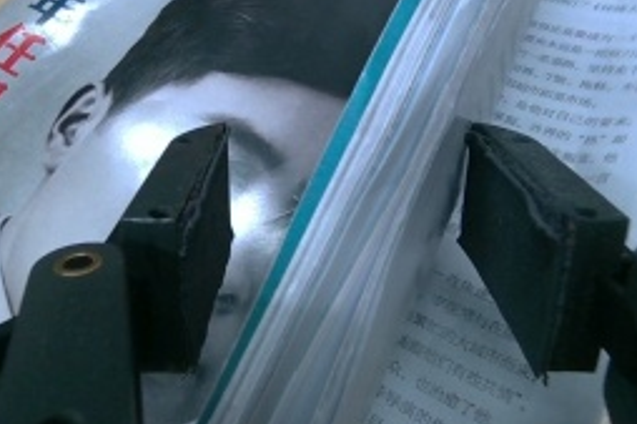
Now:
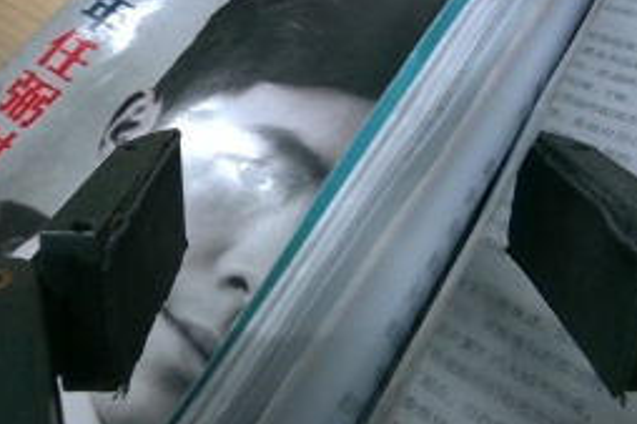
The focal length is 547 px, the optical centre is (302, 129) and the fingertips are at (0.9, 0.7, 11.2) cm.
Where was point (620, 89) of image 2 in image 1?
[559, 71]
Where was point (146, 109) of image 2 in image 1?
[96, 101]
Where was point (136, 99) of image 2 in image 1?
[86, 91]
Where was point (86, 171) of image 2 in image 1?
[35, 165]
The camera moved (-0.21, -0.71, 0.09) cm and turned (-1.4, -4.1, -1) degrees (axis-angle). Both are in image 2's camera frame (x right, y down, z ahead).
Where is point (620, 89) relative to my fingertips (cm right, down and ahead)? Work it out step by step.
Same point in image 1: (559, 71)
Lens distortion: small
Without the rotation = (559, 71) rotated by (1.4, 4.1, 1) degrees = (611, 60)
Shift in y = 60 - 89 = -29 px
Pixels from centre = 60 - 129 = -69 px
Depth = (focal length · move down - pixels from centre · move ahead) / shift = (547 · (-0.71) - (-69) · 0.09) / (-29) = (-388.37 - (-6.21)) / (-29) = -382.16 / (-29) = 13.2 cm
Right of the camera = (x - centre x) · depth / focal length = (620 - 302) · 13.2 / 547 = 7.7 cm
Down from the camera = (y - centre y) · depth / focal length = (89 - 129) · 13.2 / 547 = -1.0 cm
From the fingertips = (right, down, depth) - fingertips = (7.7, -1.0, 13.2) - (0.9, 0.7, 11.2) = (6.8, -1.7, 2.0) cm
Would closing now pinch that exact spot? no
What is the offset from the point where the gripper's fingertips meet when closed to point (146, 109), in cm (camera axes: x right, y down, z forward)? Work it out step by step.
Same point in image 1: (96, 101)
Lens distortion: small
Without the rotation = (96, 101) rotated by (1.4, 4.1, 1) degrees = (140, 85)
Shift in y = 85 - 109 = -24 px
Pixels from centre = 85 - 129 = -44 px
Depth = (focal length · move down - pixels from centre · move ahead) / shift = (547 · (-0.71) - (-44) · 0.09) / (-24) = (-388.37 - (-3.96)) / (-24) = -384.41 / (-24) = 16.0 cm
Right of the camera = (x - centre x) · depth / focal length = (146 - 302) · 16.0 / 547 = -4.6 cm
Down from the camera = (y - centre y) · depth / focal length = (109 - 129) · 16.0 / 547 = -0.6 cm
From the fingertips = (right, down, depth) - fingertips = (-4.6, -0.6, 16.0) - (0.9, 0.7, 11.2) = (-5.5, -1.3, 4.8) cm
Would closing now pinch that exact spot? no
